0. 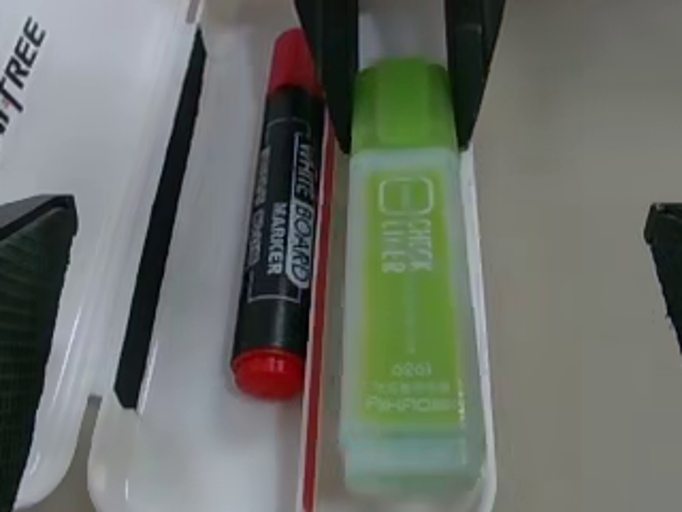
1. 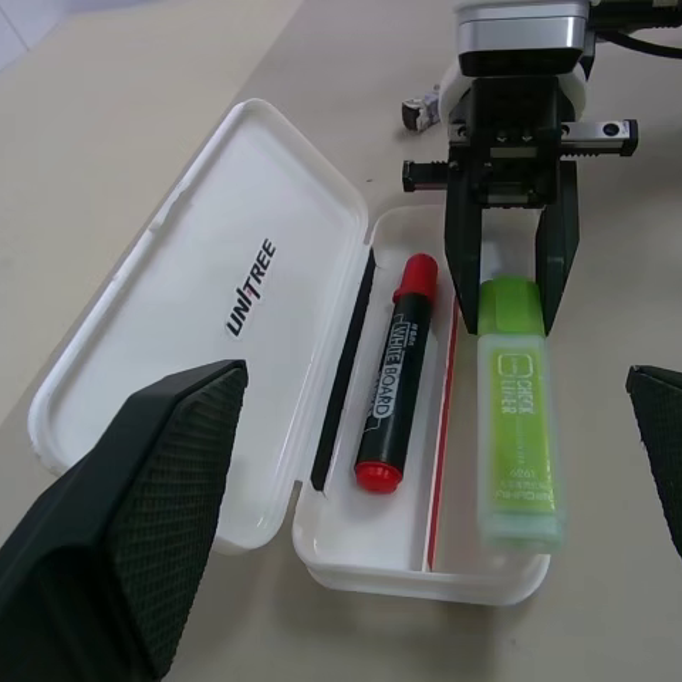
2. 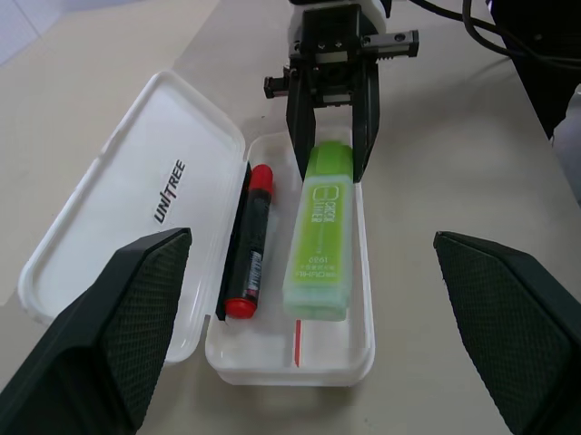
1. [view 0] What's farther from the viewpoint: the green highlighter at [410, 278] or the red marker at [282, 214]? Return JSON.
{"value": "red marker"}
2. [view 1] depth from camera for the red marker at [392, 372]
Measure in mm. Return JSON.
{"value_mm": 235}
